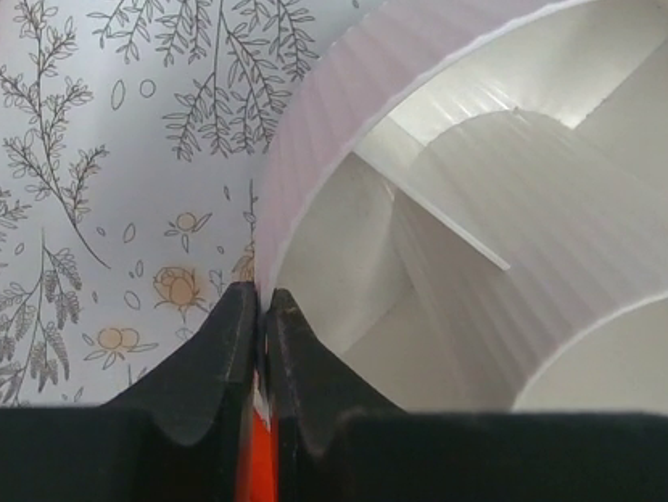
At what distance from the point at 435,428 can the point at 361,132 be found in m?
0.081

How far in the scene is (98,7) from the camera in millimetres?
211

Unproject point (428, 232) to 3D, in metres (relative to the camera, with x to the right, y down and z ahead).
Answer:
(0.023, -0.005, 0.161)

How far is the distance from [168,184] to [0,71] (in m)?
0.073

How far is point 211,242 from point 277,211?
0.134 meters

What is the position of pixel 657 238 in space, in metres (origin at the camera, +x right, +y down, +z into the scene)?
(0.061, -0.002, 0.126)

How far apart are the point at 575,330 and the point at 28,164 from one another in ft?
0.656

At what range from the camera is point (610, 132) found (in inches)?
7.16

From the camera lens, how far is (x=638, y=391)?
15.5 centimetres

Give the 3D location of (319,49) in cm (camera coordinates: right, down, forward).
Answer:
(-0.5, -7.5, 23.2)

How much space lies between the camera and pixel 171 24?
0.716 feet

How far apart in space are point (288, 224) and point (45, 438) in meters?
0.087

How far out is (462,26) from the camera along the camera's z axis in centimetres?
11.1

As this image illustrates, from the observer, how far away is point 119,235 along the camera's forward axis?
0.811ft

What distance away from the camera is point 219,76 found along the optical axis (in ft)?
0.752

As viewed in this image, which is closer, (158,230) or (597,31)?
(597,31)

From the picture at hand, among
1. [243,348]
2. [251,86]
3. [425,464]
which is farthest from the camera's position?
[251,86]

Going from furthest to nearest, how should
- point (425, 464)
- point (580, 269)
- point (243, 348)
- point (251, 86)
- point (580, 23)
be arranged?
point (251, 86) > point (580, 23) > point (580, 269) > point (243, 348) > point (425, 464)

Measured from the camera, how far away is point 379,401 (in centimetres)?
8.2

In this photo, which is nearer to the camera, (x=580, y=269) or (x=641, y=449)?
(x=641, y=449)

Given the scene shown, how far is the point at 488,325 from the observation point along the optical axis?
0.134 metres

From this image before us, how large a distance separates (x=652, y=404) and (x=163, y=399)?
123 millimetres

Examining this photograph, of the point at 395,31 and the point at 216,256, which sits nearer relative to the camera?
the point at 395,31
